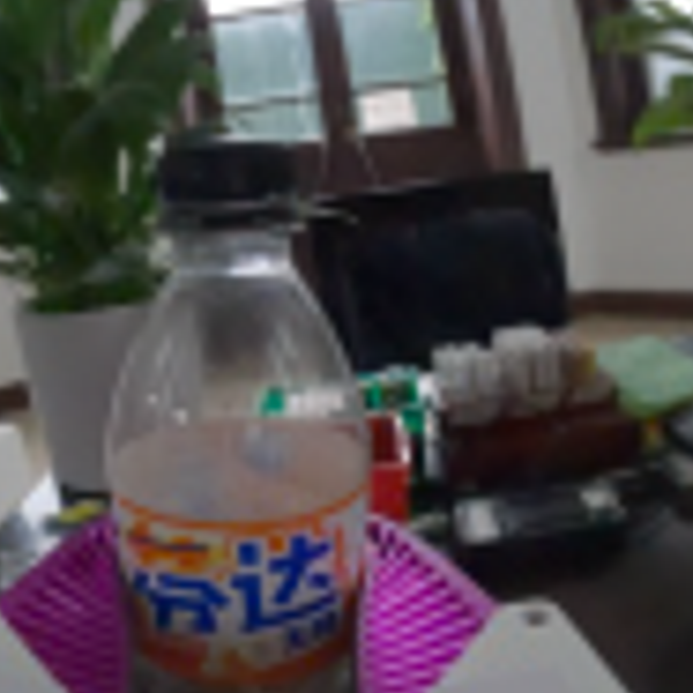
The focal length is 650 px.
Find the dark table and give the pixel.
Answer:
[674, 614]

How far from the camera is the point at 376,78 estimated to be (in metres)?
4.030

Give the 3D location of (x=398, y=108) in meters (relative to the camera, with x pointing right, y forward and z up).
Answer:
(0.376, 4.084, 1.546)

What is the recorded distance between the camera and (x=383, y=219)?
1.118 metres

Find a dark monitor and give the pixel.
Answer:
[435, 257]

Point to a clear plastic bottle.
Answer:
[242,465]

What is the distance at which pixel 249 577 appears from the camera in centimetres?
10.4

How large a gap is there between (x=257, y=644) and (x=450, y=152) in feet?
14.169

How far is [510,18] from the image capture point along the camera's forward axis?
3505 mm

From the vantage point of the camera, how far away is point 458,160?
4171mm

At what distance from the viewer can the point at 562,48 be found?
354.8cm

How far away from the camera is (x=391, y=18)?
12.851 ft

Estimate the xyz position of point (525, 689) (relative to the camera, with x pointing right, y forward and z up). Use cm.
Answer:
(2.8, 8.2, -5.0)

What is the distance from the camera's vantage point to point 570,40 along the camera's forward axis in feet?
11.560
